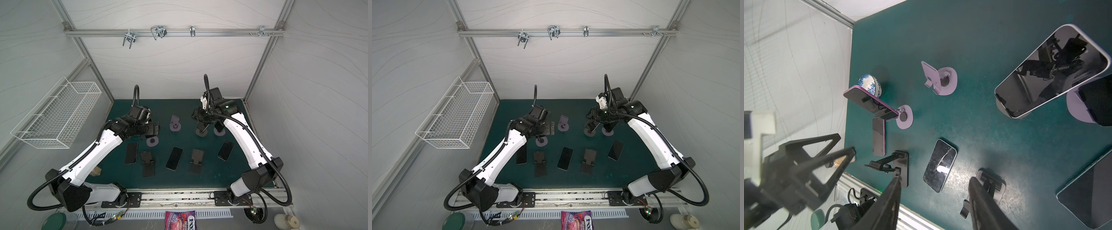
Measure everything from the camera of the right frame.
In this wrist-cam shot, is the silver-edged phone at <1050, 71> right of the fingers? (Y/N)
Y.
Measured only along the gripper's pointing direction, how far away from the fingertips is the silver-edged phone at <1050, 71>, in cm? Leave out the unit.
14.2
